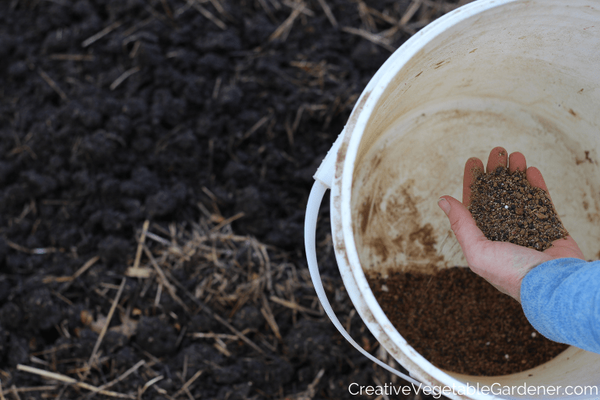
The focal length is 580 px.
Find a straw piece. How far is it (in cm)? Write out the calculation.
Pixel: (71, 381)
Edge pixels: (17, 365), (134, 398)
Size in the image = sqrt((134 - 17)^2 + (398 - 365)^2) = 122 px
Actual size: about 12.0 cm
Distance from the camera = focal length * actual size / size in the image = 580 * 12.0 / 122 = 57.0 cm
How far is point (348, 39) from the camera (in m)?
0.666
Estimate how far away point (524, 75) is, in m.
0.544
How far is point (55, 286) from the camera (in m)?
0.594
